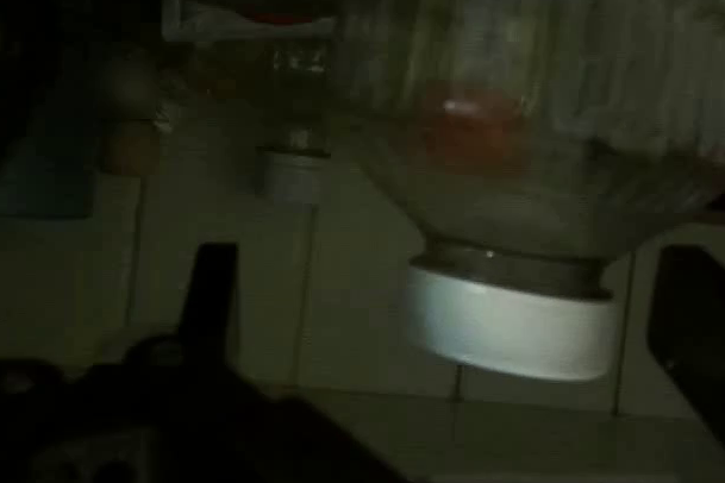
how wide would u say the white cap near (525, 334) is Approximately 14 mm
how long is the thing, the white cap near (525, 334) Approximately 37 mm
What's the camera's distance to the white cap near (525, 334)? Approximately 147 mm
